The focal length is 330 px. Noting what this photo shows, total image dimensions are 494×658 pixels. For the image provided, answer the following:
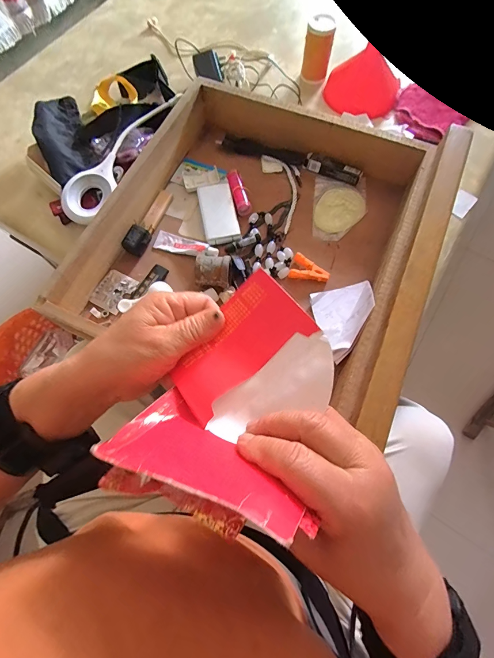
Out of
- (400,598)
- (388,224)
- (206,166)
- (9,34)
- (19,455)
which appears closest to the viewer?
(400,598)

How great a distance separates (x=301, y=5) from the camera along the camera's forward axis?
774mm

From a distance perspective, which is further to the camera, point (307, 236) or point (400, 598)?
point (307, 236)

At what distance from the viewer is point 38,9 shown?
4.041 feet

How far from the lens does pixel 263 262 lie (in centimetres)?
47.7

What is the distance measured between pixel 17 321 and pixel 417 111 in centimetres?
96.0

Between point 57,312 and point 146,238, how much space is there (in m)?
0.163

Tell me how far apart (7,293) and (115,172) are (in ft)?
4.913

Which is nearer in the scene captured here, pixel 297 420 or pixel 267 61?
pixel 297 420

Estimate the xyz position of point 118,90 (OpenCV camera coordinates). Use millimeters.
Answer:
(-243, -451, 621)

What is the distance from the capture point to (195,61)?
637 millimetres

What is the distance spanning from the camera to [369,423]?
30.6cm

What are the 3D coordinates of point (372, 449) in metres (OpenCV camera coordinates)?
(0.070, 0.068, 0.185)

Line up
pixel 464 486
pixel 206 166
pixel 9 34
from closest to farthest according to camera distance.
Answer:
1. pixel 206 166
2. pixel 464 486
3. pixel 9 34

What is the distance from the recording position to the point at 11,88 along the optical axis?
63.9 centimetres

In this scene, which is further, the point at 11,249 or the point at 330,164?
the point at 11,249

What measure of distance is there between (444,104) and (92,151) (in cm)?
64.2

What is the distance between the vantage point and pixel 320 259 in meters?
0.482

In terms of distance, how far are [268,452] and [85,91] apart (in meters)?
0.800

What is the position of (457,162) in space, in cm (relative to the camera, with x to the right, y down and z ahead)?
(26.5, -21.0, 41.4)

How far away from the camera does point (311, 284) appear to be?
47.3 cm

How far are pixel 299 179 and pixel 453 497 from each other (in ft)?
3.202

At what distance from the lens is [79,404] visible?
0.238m
